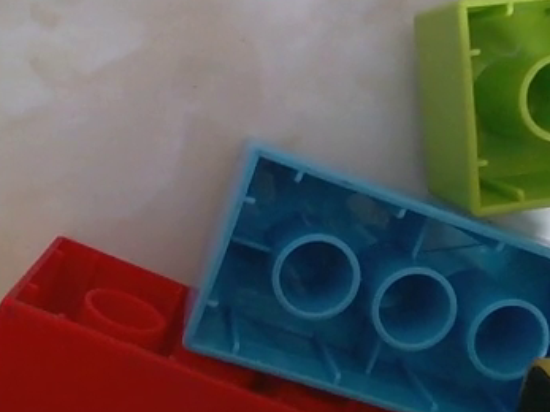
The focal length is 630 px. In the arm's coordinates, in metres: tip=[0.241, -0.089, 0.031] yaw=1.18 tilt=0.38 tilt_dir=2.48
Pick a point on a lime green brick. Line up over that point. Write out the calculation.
Lime green brick: at (549, 91)
Spot straight below the gripper: (250, 386)
Gap right in the picture ≈ 0.048 m
Gap up in the picture ≈ 0.045 m
Picture right, in the arm's axes = (cos(yaw), sin(yaw)) = (cos(1.18), sin(1.18)) = (0.381, 0.925)
Picture up, in the arm's axes = (-sin(yaw), cos(yaw)) = (-0.925, 0.381)
Move = gap right × picture right + gap up × picture up = 0.048 × (0.381, 0.925) + 0.045 × (-0.925, 0.381) = (-0.023, 0.062) m
New position = tip + move = (0.241, -0.089) + (-0.023, 0.062) = (0.218, -0.027) m
Distance to move = √((-0.023)² + 0.062²) = 0.066 m
Lined up before moving (within 0.02 m)? 0.066 ≥ 0.02, so no
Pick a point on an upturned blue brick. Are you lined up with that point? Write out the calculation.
Upturned blue brick: at (414, 303)
Spot straight below the gripper: (250, 386)
Gap right in the picture ≈ 0.027 m
Gap up in the picture ≈ 0.011 m
Picture right, in the arm's axes = (cos(yaw), sin(yaw)) = (cos(1.18), sin(1.18)) = (0.381, 0.925)
Picture up, in the arm's axes = (-sin(yaw), cos(yaw)) = (-0.925, 0.381)
Move = gap right × picture right + gap up × picture up = 0.027 × (0.381, 0.925) + 0.011 × (-0.925, 0.381) = (0.000, 0.029) m
New position = tip + move = (0.241, -0.089) + (0.000, 0.029) = (0.241, -0.060) m
Distance to move = √(0.000² + 0.029²) = 0.029 m
Lined up (within 0.02 m)? 0.029 ≥ 0.02, so no
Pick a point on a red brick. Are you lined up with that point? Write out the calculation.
Red brick: at (160, 400)
Spot straight below the gripper: (250, 386)
Gap right in the picture ≈ -0.013 m
Gap up in the picture ≈ 0.005 m (as if seen from straight overhead; perspective puts the point's pixel below the landing spot)
Picture right, in the arm's axes = (cos(yaw), sin(yaw)) = (cos(1.18), sin(1.18)) = (0.381, 0.925)
Picture up, in the arm's axes = (-sin(yaw), cos(yaw)) = (-0.925, 0.381)
Move = gap right × picture right + gap up × picture up = -0.013 × (0.381, 0.925) + 0.005 × (-0.925, 0.381) = (-0.010, -0.010) m
New position = tip + move = (0.241, -0.089) + (-0.010, -0.010) = (0.231, -0.099) m
Distance to move = √((-0.010)² + (-0.010)²) = 0.014 m
Lined up (within 0.02 m)? 0.014 < 0.02, so yes
